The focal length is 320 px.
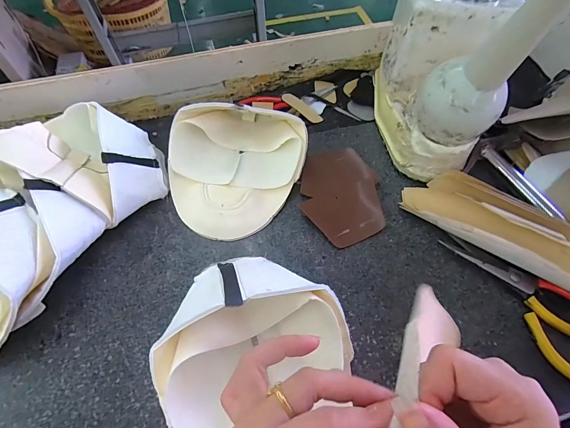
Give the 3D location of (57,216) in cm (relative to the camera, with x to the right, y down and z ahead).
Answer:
(-23.2, 0.3, 32.8)

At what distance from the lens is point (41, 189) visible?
1.073 feet

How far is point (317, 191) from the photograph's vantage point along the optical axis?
0.421 metres

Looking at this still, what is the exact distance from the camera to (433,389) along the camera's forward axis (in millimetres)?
161

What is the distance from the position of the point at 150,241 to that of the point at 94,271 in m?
0.068

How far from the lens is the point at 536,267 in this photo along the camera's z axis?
0.336 m

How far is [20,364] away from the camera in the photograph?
0.320 m

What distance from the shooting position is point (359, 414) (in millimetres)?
156

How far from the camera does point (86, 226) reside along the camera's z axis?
35.0cm

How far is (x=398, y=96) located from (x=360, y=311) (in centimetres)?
29.5

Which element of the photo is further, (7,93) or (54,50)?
(54,50)

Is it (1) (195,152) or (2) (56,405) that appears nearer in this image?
(2) (56,405)

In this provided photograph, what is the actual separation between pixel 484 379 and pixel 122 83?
1.745ft

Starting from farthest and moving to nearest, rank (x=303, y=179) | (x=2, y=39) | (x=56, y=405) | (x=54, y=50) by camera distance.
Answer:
(x=54, y=50) → (x=2, y=39) → (x=303, y=179) → (x=56, y=405)

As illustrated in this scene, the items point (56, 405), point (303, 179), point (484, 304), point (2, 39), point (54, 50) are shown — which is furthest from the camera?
point (54, 50)

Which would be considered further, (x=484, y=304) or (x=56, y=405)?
(x=484, y=304)

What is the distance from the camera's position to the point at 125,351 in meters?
0.328

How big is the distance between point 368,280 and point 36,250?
0.343 meters

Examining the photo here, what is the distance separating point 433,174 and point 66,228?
1.410 feet

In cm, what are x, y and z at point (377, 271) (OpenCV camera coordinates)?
(10.7, 6.7, 37.3)

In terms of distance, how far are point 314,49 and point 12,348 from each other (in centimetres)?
54.8

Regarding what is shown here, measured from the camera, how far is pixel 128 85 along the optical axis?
0.474 m

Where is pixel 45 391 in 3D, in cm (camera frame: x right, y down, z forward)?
(-23.1, 17.0, 30.9)
